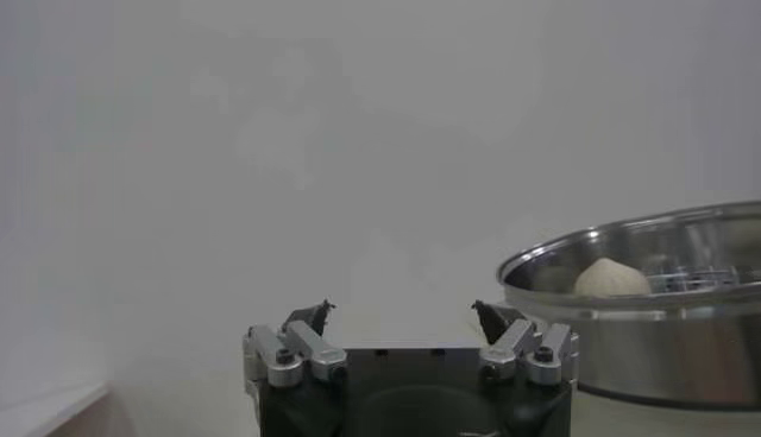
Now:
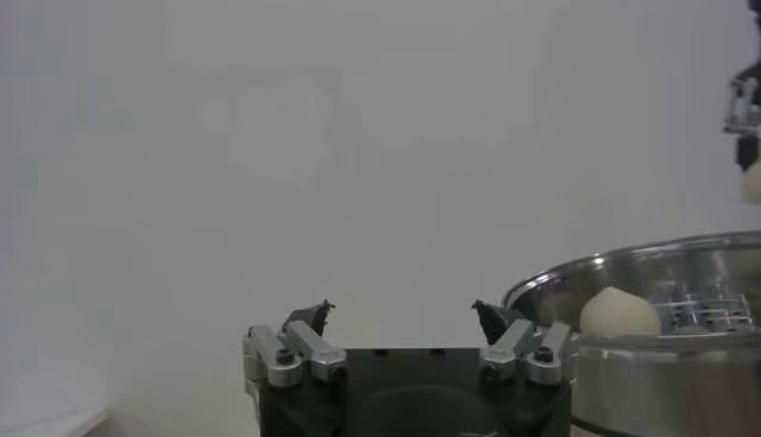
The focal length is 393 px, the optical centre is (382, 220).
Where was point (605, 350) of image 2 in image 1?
[596, 311]
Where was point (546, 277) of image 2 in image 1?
[541, 250]
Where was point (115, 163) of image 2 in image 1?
[109, 140]
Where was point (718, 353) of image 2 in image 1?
[704, 309]
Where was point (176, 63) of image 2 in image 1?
[169, 39]
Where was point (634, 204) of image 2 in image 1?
[629, 182]
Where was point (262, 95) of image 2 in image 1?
[256, 72]
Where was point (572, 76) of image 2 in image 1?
[569, 53]
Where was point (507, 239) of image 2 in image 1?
[502, 217]
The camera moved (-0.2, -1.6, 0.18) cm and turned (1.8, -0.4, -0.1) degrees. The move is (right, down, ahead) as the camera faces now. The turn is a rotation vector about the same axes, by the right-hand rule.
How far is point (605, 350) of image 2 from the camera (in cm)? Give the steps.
Match in image 1: (596, 311)
Lens distortion: small
Without the rotation = (596, 311) rotated by (-1.8, 0.4, 0.1) degrees = (601, 325)
Disparity in y = 325 - 350 = -25 px
Pixels from centre = 325 - 220 = 105 px
Depth = (focal length · move down - pixels from centre · move ahead) / disparity = (393 · (-1.6) - 105 · 0.18) / (-25) = (-628.8 - 18.9) / (-25) = -647.7 / (-25) = 25.9 cm
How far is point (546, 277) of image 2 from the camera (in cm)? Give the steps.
Match in image 1: (541, 250)
Lens distortion: small
Without the rotation = (541, 250) rotated by (-1.8, 0.4, 0.1) degrees = (545, 263)
Disparity in y = 263 - 277 = -14 px
Pixels from centre = 263 - 220 = 43 px
Depth = (focal length · move down - pixels from centre · move ahead) / disparity = (393 · (-1.6) - 43 · 0.18) / (-14) = (-628.8 - 7.74) / (-14) = -636.54 / (-14) = 45.5 cm
